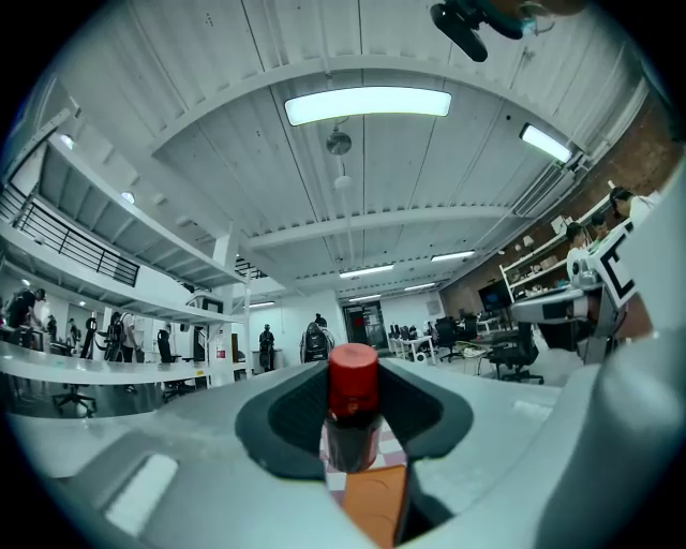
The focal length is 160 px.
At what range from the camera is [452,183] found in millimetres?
1825

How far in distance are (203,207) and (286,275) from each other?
2.481 m

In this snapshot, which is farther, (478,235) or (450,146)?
(478,235)

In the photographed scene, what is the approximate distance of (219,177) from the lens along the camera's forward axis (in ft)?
4.354

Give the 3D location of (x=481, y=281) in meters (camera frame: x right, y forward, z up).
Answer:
(3.773, 3.738, -0.065)

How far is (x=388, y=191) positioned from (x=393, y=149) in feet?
1.947

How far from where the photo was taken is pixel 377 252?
11.495 feet

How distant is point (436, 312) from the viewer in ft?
15.568

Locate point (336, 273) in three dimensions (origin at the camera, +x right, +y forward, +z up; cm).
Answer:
(-26.8, 418.3, 13.3)

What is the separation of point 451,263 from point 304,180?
4527 millimetres

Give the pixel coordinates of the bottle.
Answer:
(351, 403)

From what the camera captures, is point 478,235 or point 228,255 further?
point 478,235

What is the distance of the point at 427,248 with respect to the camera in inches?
140.29

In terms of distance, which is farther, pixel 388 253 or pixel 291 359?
pixel 291 359

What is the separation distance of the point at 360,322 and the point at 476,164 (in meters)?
4.959

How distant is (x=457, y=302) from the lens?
449.9 cm

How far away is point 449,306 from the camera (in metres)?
4.781

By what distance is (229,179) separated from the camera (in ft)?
4.570
